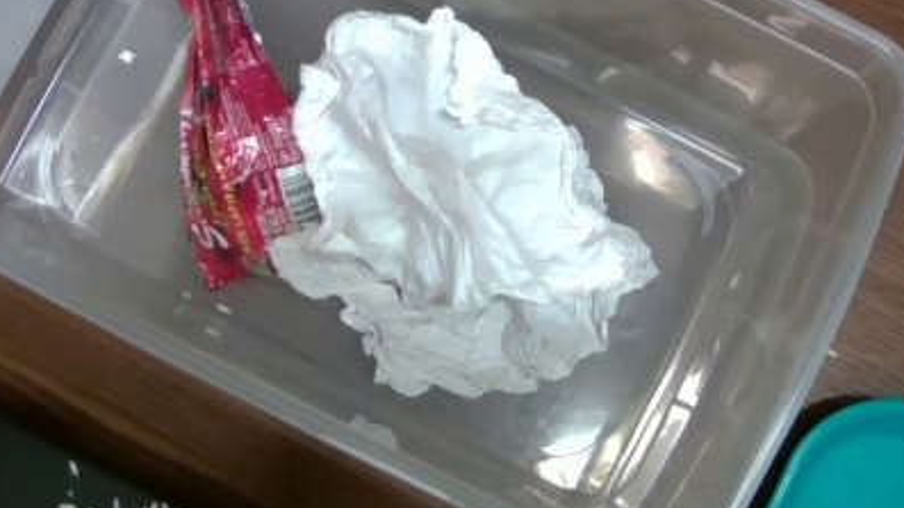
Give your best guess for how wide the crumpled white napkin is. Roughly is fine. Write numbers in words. Sixteen centimetres
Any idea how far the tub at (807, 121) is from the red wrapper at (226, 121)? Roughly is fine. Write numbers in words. Twenty-three centimetres
